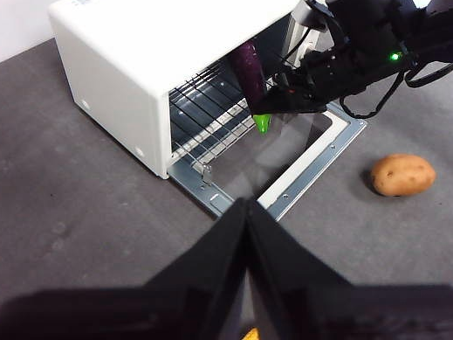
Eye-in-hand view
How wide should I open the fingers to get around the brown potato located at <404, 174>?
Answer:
6.2 centimetres.
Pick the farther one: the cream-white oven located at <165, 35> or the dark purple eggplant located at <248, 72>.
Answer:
The dark purple eggplant.
